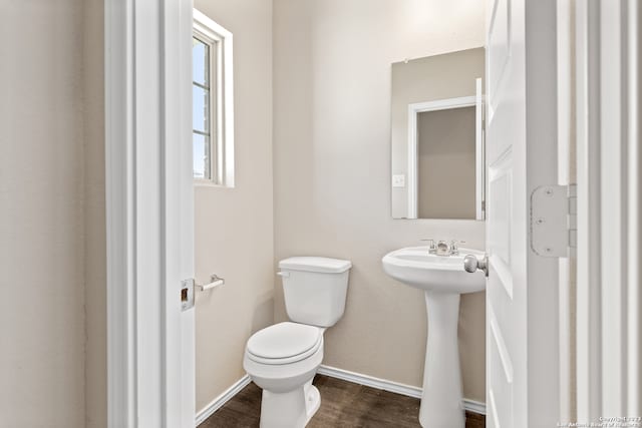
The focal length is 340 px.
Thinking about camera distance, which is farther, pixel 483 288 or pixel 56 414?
pixel 483 288

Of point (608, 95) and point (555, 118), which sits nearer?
point (608, 95)

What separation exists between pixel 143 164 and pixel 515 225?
0.68 metres

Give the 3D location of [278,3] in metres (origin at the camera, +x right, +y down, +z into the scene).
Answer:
(-0.29, -1.41, 2.29)

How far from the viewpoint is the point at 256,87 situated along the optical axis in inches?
85.7

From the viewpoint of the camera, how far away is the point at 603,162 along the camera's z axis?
35cm

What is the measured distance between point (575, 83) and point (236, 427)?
1939mm

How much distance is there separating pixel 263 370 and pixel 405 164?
1308mm

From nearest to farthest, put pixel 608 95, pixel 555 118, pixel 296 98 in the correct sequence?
pixel 608 95 < pixel 555 118 < pixel 296 98

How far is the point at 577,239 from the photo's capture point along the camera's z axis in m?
0.40

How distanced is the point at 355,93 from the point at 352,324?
1425 mm

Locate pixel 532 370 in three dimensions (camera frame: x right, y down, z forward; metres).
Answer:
(0.30, 0.22, 0.48)

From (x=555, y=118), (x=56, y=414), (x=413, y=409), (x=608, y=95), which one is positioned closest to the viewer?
(x=608, y=95)

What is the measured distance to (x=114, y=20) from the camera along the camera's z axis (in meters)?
0.62

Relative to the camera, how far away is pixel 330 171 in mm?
2166

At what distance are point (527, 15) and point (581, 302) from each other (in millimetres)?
401

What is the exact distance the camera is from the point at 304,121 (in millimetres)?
2244

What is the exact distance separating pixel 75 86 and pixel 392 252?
1.61 m

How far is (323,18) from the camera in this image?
2.16 m

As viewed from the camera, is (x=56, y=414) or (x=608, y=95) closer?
(x=608, y=95)

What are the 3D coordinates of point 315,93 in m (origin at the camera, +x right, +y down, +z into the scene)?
(-0.04, -0.78, 2.20)

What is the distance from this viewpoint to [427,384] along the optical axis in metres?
1.72

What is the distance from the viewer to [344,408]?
6.11ft
